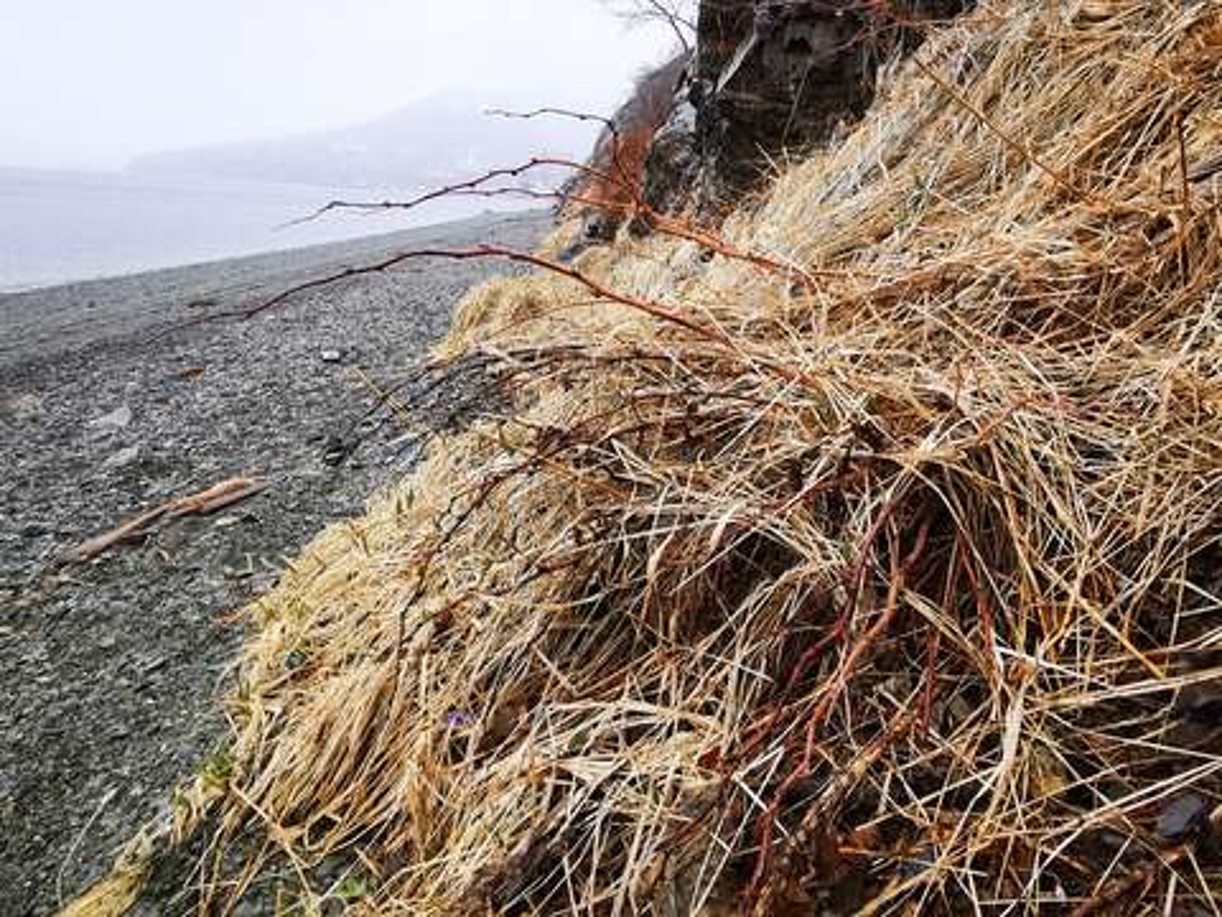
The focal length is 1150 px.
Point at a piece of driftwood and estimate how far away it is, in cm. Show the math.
Location: (169, 513)
Opposite edges: (70, 556), (260, 482)
Apparent span = √((260 − 70)² + (556 − 482)²) = 204 px
True span ≈ 80.0 cm
Distance from the camera = focal length × true span / apparent span = 1150 × 80.0 / 204 = 451.0 cm
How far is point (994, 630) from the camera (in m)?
2.18
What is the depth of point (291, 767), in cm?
256.4
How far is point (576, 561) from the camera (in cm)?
250.0
